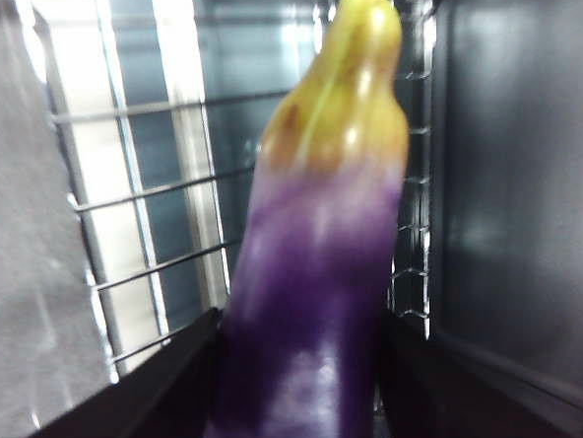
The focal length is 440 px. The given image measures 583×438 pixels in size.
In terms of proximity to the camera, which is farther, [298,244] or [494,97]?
[494,97]

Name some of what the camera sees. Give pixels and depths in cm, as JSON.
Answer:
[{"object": "eggplant", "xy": [321, 273], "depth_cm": 9.8}]

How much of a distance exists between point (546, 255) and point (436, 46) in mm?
127

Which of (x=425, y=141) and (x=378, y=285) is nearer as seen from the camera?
(x=378, y=285)

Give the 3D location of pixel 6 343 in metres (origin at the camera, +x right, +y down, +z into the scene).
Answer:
(-0.114, 0.050, 0.180)

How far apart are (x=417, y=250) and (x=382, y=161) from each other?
195mm

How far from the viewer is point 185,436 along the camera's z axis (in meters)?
0.093

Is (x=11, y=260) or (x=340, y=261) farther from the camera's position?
(x=11, y=260)

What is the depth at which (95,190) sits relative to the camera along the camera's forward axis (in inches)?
7.55

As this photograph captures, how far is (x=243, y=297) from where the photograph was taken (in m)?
0.103

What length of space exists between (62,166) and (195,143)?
5.9 centimetres

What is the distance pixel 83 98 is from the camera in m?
0.182

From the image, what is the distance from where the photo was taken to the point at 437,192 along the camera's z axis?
0.882 feet

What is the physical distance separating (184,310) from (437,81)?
187mm

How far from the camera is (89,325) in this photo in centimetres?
20.1

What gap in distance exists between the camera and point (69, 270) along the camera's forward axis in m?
0.191

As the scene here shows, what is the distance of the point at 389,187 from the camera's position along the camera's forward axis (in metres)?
0.105

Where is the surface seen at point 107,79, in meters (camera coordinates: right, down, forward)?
(-0.077, -0.058, 0.187)
